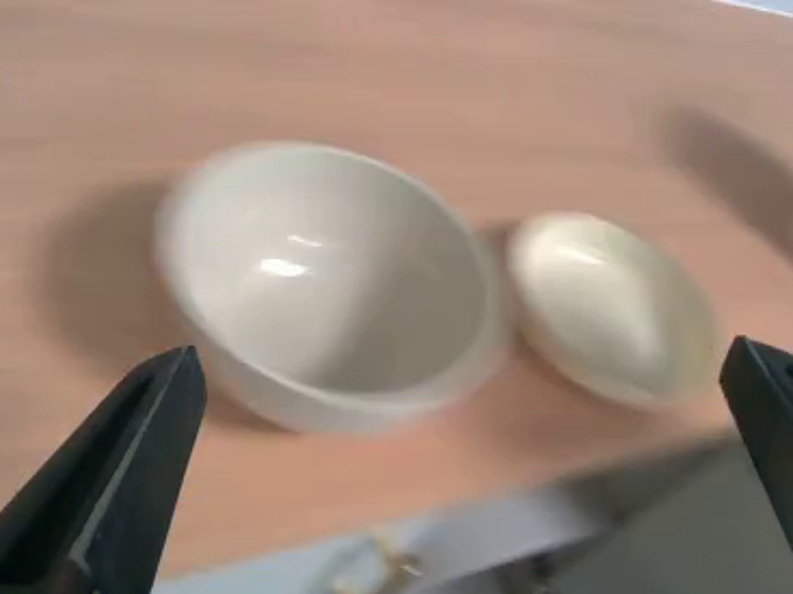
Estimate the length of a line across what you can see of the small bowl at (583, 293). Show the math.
True size ≈ 15.0 cm
Opposite edges: (513, 245), (710, 381)
Size in the image = √((710 − 513)² + (381 − 245)²) = 239 px
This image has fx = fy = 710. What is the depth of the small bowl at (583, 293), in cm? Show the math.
Distance from the camera = focal length × true size ÷ size in the image = 710 × 15.0 ÷ 239 = 44.6 cm
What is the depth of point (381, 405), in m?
0.277
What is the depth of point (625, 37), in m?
0.711
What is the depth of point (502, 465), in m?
0.373
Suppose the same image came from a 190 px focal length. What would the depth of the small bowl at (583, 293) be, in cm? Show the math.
Distance from the camera = focal length × true size ÷ size in the image = 190 × 15.0 ÷ 239 = 11.9 cm
